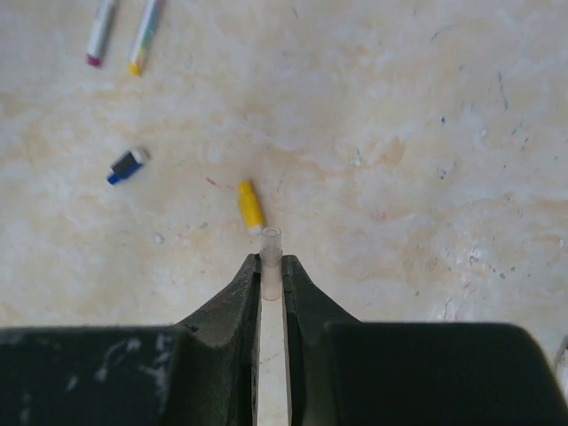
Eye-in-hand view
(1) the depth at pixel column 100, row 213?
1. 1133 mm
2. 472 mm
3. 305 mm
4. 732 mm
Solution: 3
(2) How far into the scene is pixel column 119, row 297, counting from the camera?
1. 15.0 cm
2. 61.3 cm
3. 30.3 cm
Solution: 3
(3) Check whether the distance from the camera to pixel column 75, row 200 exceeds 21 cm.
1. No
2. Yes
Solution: 2
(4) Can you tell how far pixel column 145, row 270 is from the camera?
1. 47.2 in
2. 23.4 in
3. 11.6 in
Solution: 3
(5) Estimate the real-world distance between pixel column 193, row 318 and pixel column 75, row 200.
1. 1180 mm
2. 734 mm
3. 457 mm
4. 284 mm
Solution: 4
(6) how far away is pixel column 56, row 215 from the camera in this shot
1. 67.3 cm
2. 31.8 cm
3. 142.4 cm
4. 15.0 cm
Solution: 2
